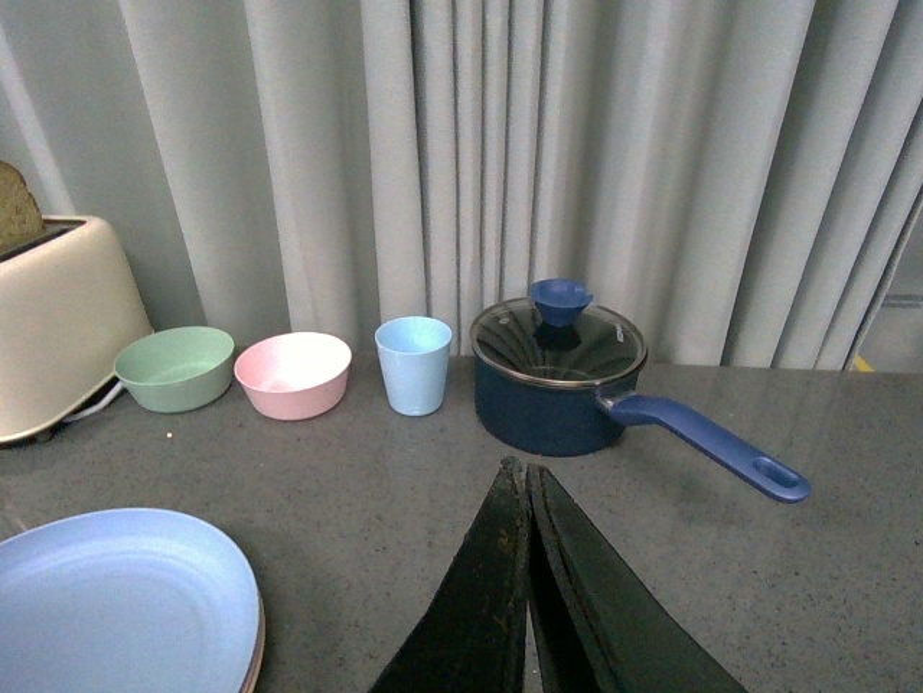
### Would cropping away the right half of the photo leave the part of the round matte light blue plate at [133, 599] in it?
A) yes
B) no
A) yes

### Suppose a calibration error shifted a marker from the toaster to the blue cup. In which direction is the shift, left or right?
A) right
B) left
A) right

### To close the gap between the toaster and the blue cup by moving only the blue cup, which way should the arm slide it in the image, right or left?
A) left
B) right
A) left

